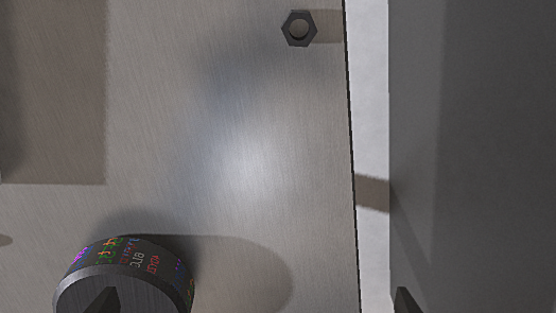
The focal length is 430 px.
If I want the jaws centered on the nut vertically in the wrist view, how far up or down do I go in millimeters?

up: 63 millimetres

How much farther forward along the gripper's axis is the can than the fingertips in millimeters?

83 millimetres

Lateral offset, tool tip to the can in millimeters?

left: 79 millimetres

